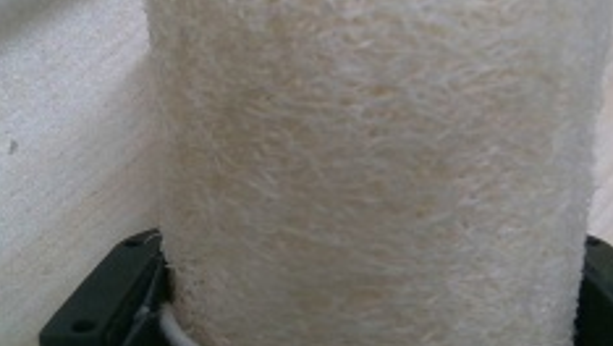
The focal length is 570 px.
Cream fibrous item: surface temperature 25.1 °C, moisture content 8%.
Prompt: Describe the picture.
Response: A close-up of a cream, fibrous loofah between black gripper fingers, above a pale wood-like surface.

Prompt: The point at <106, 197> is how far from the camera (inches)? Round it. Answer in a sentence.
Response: I'd estimate 4 in.

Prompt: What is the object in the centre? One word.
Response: Loofah

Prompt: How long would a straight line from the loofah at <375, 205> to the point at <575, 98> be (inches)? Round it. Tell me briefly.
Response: Best guess: 1 in.

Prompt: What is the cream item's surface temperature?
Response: 25.1 °C

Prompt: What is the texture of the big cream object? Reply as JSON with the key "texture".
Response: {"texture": "fibrous"}

